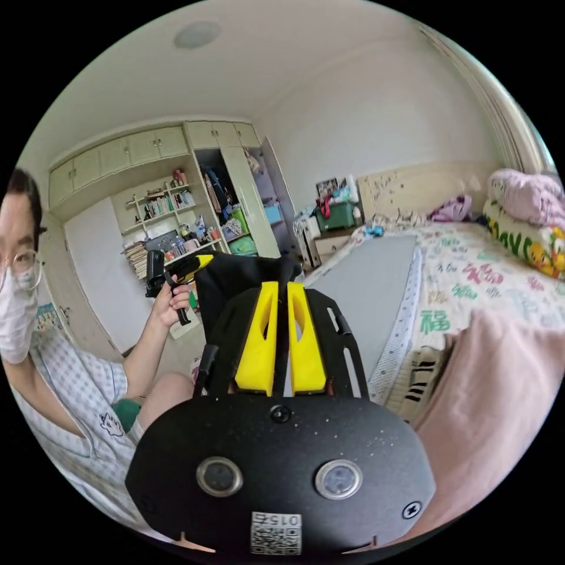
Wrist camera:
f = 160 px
Is the spot at pixel 194,200 less than 7 metres away from where the picture was taken? Return JSON. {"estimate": true}
At what distance from the camera does the spot at pixel 368,191 appear? (in meters) Return JSON. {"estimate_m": 2.52}
How far off is the spot at pixel 318,159 from the spot at pixel 357,215? (in meters) Return JSON. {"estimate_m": 1.51}
Compute the depth of the spot at pixel 357,215 in camera coordinates. (in meters) Return JSON. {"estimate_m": 2.67}
Which is the closer of the two, the spot at pixel 383,168 or the spot at pixel 318,159? Return JSON. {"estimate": "spot at pixel 383,168"}
Please tell me the depth of the spot at pixel 277,182 as seen from the camera. (in meters) Return JSON. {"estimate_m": 3.71}
Find the real distance, not the image one, between the spot at pixel 383,168 and the spot at pixel 278,204. (in meters) Return JSON. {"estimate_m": 2.64}
Any idea how far the spot at pixel 194,200 is from the spot at pixel 368,191? (in meters) Return JSON. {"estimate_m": 3.65}
